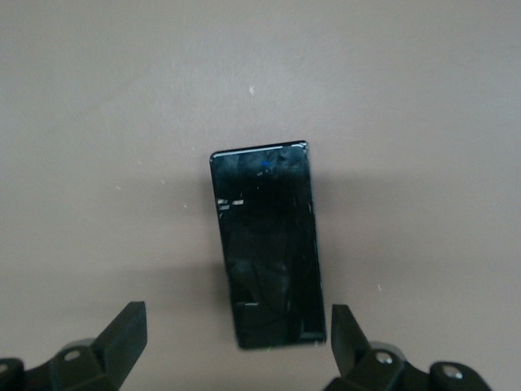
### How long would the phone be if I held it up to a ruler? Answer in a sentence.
My estimate is 15.1 centimetres.

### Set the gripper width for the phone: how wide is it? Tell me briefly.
roughly 6.7 centimetres

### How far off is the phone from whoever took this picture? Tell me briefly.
Around 21.8 centimetres.

